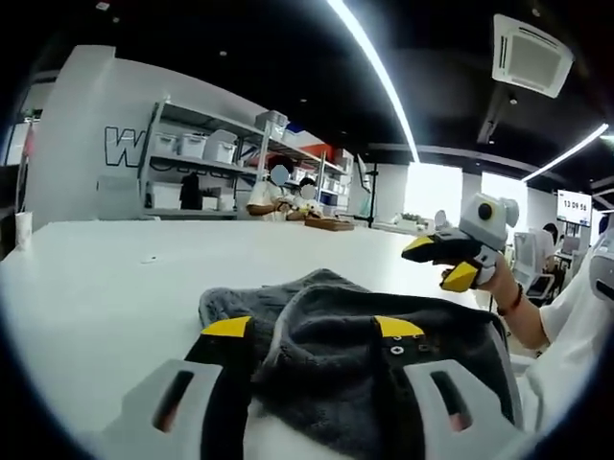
depth of the point at column 193, row 166: 2.207m
the dark grey folded towel located at column 321, row 301 to the point at column 471, row 310 straight line: 0.194m
camera-to-white table located at column 144, row 287 distance: 0.215m
sensor-to-dark grey folded towel located at column 321, row 301 distance: 0.236m
camera depth of the point at column 142, row 241: 0.417m
distance camera to the point at column 312, row 127: 4.047m
closer: the point at column 471, row 310 or the point at column 382, row 141: the point at column 471, row 310
